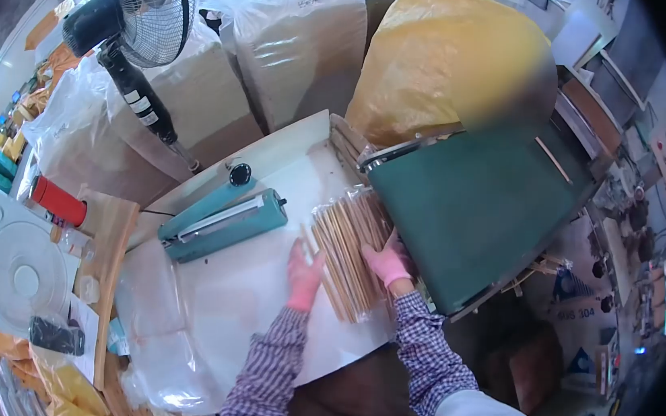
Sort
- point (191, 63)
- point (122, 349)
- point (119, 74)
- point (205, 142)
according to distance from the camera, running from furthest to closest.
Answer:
point (205, 142), point (191, 63), point (122, 349), point (119, 74)

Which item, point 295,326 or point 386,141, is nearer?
point 295,326

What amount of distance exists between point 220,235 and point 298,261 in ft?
0.66

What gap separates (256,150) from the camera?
527 millimetres

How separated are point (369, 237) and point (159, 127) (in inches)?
22.73

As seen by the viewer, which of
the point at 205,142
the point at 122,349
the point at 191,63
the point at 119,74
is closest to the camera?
the point at 119,74

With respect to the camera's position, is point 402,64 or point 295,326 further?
point 402,64

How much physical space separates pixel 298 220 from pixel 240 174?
196 mm

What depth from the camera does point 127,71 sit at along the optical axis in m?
0.33

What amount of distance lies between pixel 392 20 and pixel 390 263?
541 mm

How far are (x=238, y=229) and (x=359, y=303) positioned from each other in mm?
307

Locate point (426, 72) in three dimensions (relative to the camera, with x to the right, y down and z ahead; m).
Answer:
(0.214, -0.301, 0.468)

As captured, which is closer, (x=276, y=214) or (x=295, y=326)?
(x=295, y=326)

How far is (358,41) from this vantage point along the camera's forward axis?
0.78 m

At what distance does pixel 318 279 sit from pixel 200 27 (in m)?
0.84

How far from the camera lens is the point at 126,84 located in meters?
0.35

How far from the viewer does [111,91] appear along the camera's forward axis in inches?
20.48

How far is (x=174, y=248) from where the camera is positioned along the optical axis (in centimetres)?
51.1

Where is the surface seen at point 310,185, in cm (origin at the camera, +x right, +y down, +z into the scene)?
(-5.7, -5.6, 61.7)

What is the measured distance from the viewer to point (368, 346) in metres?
0.46

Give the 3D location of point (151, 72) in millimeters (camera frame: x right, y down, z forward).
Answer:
(-581, -447, 555)

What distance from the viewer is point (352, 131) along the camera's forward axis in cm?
57.5

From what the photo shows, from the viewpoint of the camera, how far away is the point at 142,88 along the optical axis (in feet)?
1.25
